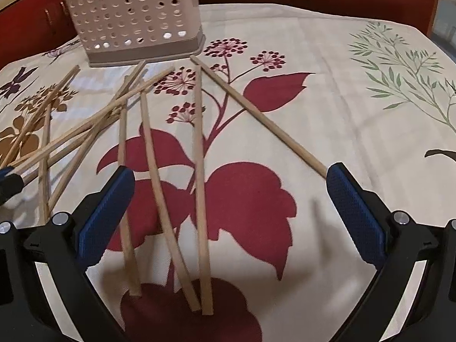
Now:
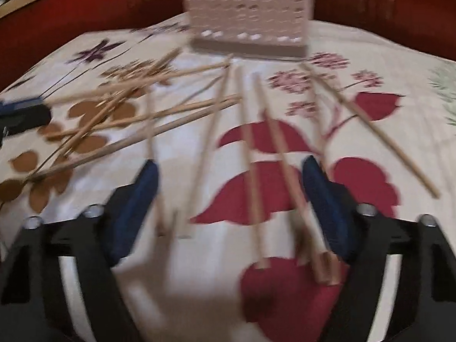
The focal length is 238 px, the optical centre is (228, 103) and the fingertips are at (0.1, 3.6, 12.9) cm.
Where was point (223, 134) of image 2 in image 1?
[103, 156]
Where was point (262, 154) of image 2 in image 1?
[136, 173]
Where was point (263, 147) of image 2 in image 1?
[137, 165]
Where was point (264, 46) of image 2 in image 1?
[152, 47]
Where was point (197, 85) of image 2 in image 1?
[89, 105]
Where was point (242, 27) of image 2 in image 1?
[126, 32]
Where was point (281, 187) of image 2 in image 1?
[152, 208]
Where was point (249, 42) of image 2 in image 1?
[137, 46]
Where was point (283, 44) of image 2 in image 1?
[169, 42]
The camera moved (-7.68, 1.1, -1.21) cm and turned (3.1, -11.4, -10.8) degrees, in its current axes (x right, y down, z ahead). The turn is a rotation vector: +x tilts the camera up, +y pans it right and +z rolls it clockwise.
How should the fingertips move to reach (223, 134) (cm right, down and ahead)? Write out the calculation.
Same point in image 1: (103, 156)
Lens distortion: too large to triangulate
Depth ≈ 21.7 cm
Right of the camera = (x − centre x) × depth ÷ focal length = (223 − 228) × 21.7 ÷ 238 = -0.5 cm
Down from the camera = (y − centre y) × depth ÷ focal length = (134 − 103) × 21.7 ÷ 238 = 2.8 cm
From the fingertips = (right, down, depth) − fingertips = (-0.5, 2.8, 21.7) − (0.1, 3.6, 12.9) = (-0.6, -0.8, 8.8) cm
If I closed now, would that point be between the fingertips? no
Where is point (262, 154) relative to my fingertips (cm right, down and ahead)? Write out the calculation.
Same point in image 1: (136, 173)
Lens distortion: too large to triangulate
Depth ≈ 19.4 cm
Right of the camera = (x − centre x) × depth ÷ focal length = (262 − 228) × 19.4 ÷ 238 = 2.8 cm
Down from the camera = (y − centre y) × depth ÷ focal length = (154 − 103) × 19.4 ÷ 238 = 4.2 cm
From the fingertips = (right, down, depth) − fingertips = (2.8, 4.2, 19.4) − (0.1, 3.6, 12.9) = (2.7, 0.6, 6.5) cm
If I closed now, would that point be between the fingertips? no
